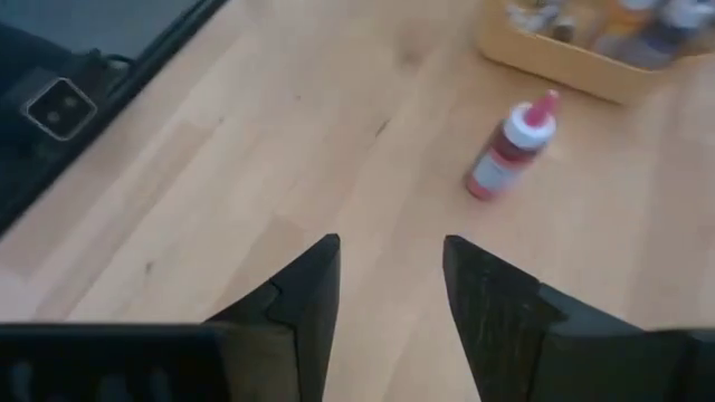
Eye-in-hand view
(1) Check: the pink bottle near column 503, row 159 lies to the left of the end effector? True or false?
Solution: False
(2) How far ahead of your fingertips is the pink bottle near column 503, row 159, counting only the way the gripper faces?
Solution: 15.4 centimeters
